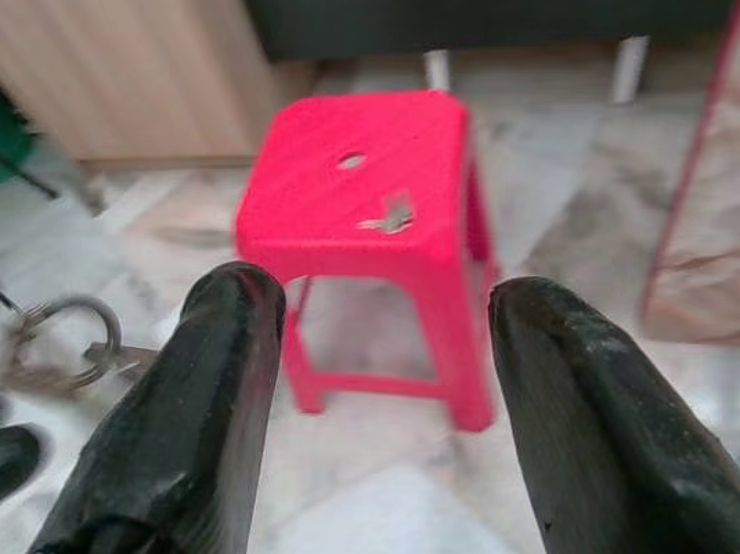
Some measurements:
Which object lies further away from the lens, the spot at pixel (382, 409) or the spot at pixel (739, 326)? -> The spot at pixel (382, 409).
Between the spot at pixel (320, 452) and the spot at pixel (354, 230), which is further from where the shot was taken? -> The spot at pixel (320, 452).
